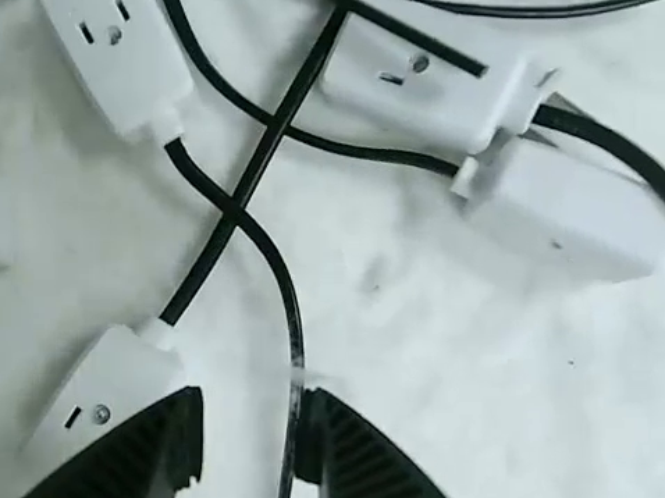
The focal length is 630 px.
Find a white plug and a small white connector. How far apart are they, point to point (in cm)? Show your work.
White plug: pixel (377, 73), depth ≈ 16.8 cm
Small white connector: pixel (559, 210), depth ≈ 16.0 cm
Offset in the image plane ≈ 5.9 cm
Depth offset = 16.8 - 16.0 = 0.8 cm
Total distance = √(offset in the image plane² + depth offset²) = √(5.9² + 0.8²) = 6.0 cm
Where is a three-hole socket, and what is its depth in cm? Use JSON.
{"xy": [114, 31], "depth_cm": 17.3}
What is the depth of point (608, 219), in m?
0.16
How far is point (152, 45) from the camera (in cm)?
17.0
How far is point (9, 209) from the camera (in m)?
0.20
